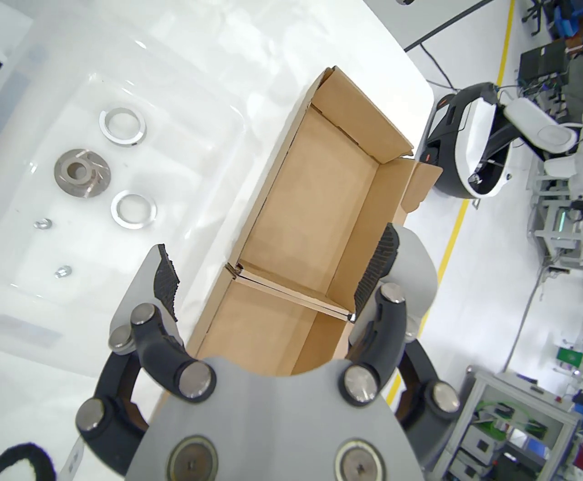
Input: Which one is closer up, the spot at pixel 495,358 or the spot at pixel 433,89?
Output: The spot at pixel 433,89.
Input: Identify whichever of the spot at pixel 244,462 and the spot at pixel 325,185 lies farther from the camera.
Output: The spot at pixel 325,185.
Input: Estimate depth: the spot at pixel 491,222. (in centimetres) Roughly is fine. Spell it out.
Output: One hundred ninety-six centimetres.
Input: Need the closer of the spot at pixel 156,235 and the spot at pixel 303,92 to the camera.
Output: The spot at pixel 156,235.
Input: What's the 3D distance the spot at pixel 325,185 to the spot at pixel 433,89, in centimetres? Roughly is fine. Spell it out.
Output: One hundred eighty-three centimetres.
